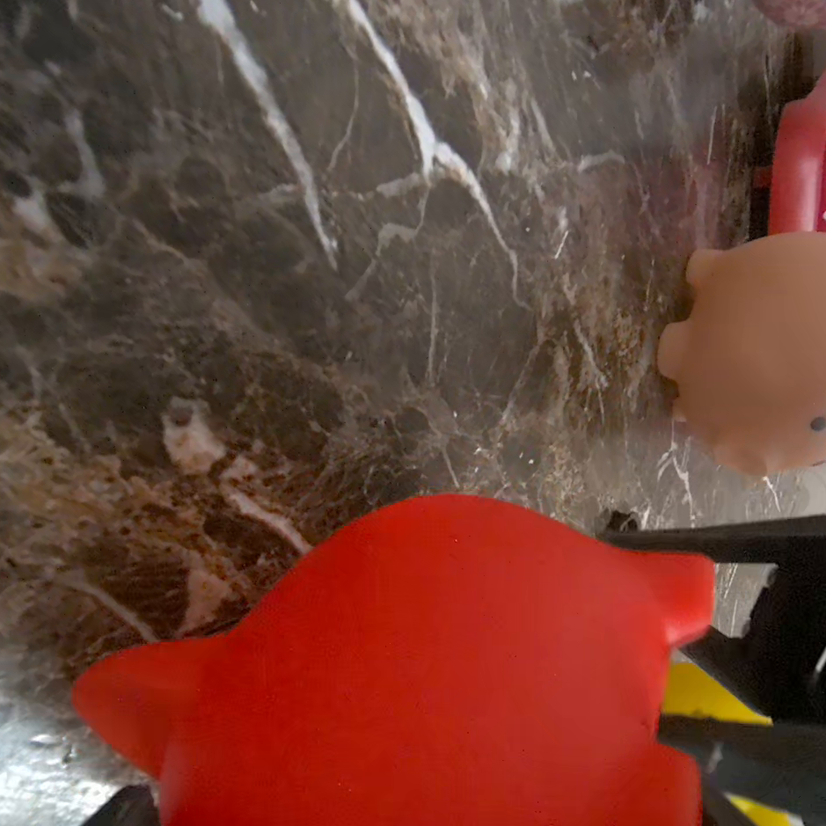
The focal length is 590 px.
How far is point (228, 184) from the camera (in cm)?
12.6
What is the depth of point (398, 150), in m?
0.159
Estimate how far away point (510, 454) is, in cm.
23.3
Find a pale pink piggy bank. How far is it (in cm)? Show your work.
Location: (787, 361)
Opposite edges: (781, 234), (794, 468)
Apparent size = √((794 − 781)² + (468 − 234)²) = 234 px
Physical size ≈ 11.2 cm
Distance from the camera = focal length × physical size / apparent size = 590 × 11.2 / 234 = 28.2 cm
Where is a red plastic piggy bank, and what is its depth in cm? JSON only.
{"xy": [430, 804], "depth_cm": 8.0}
